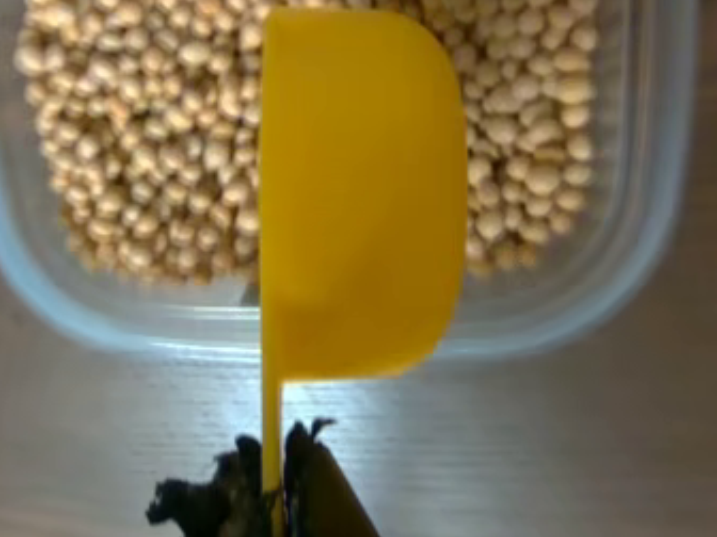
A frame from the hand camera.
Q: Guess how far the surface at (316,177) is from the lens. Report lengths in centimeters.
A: 9.2 cm
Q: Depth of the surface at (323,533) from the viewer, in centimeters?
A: 7.1 cm
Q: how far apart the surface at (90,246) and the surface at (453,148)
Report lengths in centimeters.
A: 11.7 cm
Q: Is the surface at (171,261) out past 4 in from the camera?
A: Yes
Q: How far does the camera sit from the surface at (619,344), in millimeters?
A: 239 mm
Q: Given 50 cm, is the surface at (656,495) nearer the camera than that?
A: Yes
